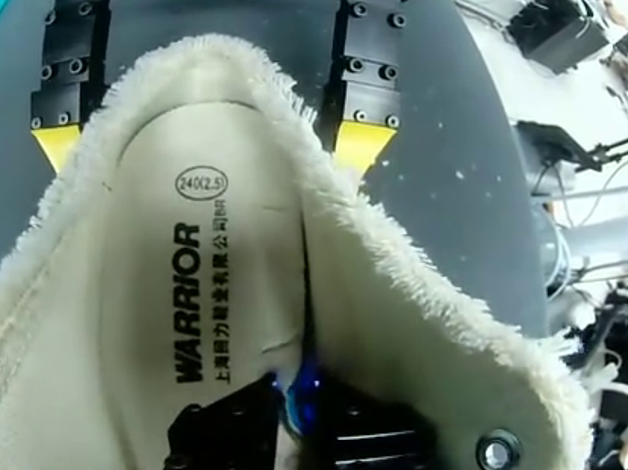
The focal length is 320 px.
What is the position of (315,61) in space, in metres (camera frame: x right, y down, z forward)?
(0.002, -0.088, 0.144)

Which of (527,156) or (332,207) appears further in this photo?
(527,156)

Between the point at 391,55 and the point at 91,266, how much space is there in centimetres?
11.2

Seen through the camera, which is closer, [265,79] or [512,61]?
[265,79]

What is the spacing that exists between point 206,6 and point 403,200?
0.15 m

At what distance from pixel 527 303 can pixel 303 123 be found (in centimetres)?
16.4

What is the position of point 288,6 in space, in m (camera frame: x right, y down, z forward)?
(-0.012, -0.131, 0.148)

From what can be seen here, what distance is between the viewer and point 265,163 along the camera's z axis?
98mm

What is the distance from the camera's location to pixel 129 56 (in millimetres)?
120

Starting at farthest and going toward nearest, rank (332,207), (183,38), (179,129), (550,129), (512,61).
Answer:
(512,61)
(550,129)
(183,38)
(179,129)
(332,207)

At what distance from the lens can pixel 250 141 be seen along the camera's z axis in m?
0.10

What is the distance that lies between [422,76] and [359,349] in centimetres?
15.6

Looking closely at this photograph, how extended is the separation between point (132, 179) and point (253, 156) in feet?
0.13

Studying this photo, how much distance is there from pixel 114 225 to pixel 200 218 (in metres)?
0.03

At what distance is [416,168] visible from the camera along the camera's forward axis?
0.15 metres

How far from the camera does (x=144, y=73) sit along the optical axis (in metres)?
0.08

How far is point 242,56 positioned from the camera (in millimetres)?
83

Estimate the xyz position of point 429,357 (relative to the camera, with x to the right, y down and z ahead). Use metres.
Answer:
(0.025, 0.025, 0.061)

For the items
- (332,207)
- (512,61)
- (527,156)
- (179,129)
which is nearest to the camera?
(332,207)

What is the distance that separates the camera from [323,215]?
77 millimetres

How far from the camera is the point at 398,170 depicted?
14.4 centimetres

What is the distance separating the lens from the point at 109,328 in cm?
8.0

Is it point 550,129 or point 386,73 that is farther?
point 550,129
